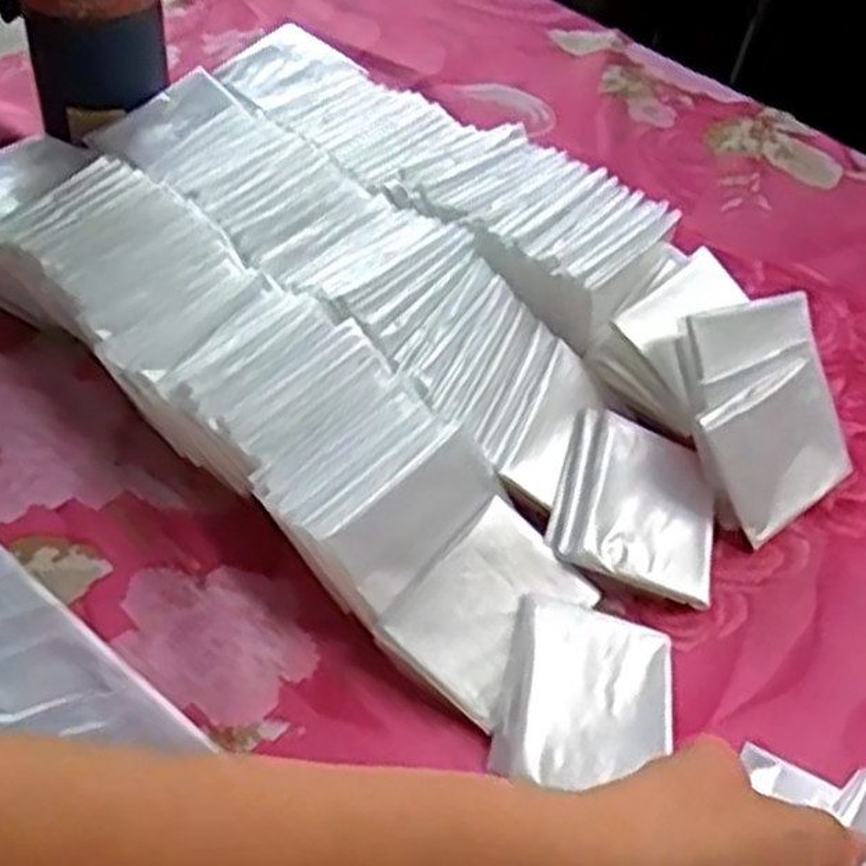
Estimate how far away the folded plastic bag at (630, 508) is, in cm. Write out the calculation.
Edge pixels: (558, 481), (713, 532)
True span ≈ 7.7 cm
Span in the image = √((713 - 558)² + (532 - 481)²) = 163 px
Focal length ≈ 1060 px
Distance from the camera = focal length · true span / span in the image = 1060 · 7.7 / 163 = 50.1 cm
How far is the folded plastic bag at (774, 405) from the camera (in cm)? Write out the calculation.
Edge pixels: (701, 312), (763, 544)
True span ≈ 12.0 cm
Span in the image = √((763 - 701)² + (544 - 312)²) = 240 px
Distance from the camera = focal length · true span / span in the image = 1060 · 12.0 / 240 = 53.0 cm
